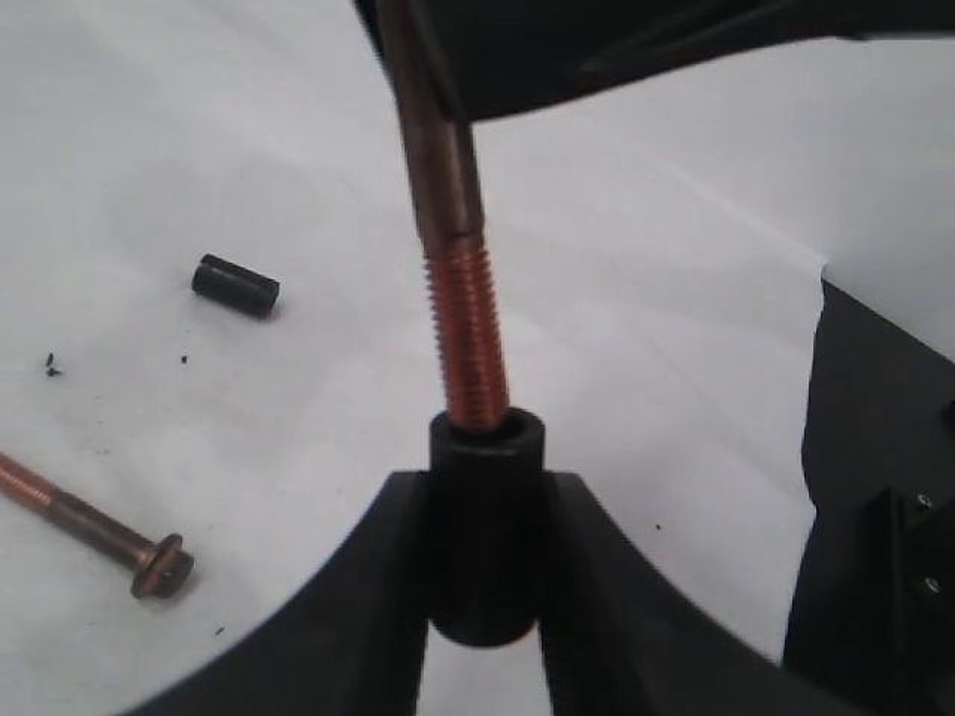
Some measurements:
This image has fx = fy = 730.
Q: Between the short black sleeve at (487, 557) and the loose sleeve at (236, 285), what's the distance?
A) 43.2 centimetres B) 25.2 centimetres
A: B)
